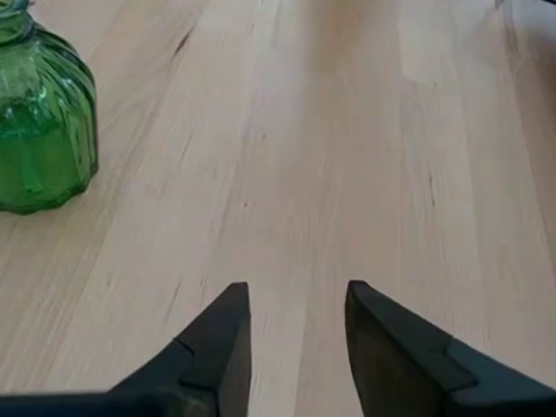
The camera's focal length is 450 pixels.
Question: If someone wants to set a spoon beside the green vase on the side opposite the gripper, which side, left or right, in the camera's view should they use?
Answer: left

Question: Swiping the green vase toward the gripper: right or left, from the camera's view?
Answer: right

